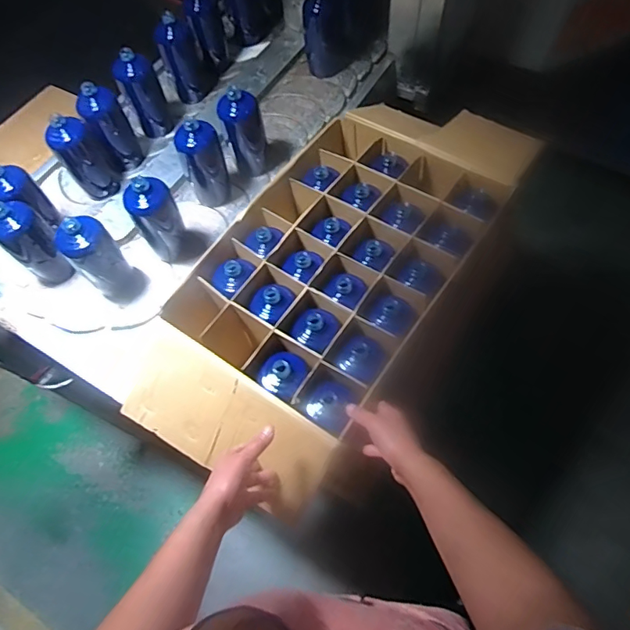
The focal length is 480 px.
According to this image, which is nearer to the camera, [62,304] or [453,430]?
[62,304]

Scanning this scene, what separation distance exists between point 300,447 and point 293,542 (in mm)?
726

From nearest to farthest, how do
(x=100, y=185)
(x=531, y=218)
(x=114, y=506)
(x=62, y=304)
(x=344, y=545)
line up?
(x=62, y=304) < (x=100, y=185) < (x=344, y=545) < (x=114, y=506) < (x=531, y=218)

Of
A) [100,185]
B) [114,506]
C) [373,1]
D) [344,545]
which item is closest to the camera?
[100,185]

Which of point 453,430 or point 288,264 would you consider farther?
point 453,430

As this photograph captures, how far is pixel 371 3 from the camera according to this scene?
1139 mm

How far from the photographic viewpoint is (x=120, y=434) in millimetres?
1480

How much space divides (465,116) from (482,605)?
2.805 feet

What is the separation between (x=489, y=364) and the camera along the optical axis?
210.5 cm

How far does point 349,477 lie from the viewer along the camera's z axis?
1.28 m

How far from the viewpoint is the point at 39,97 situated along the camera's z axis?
131.8 centimetres

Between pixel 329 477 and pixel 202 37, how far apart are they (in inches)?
44.88

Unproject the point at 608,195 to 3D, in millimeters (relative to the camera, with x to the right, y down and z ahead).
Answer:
(1069, -434, 1754)

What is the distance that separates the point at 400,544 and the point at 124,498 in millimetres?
793

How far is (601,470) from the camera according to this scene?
5.024 feet

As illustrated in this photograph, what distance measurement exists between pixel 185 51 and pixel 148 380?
773 mm

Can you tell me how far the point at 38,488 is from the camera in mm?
1405

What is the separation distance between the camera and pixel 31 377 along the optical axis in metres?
0.95

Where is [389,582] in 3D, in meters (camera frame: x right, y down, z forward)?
(0.182, 0.654, 1.176)

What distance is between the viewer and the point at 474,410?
2.12 metres

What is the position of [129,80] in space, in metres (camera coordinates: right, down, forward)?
(-0.387, -0.490, 1.004)

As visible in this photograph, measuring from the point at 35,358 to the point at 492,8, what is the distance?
1.34 meters

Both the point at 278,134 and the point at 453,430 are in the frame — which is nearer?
the point at 278,134
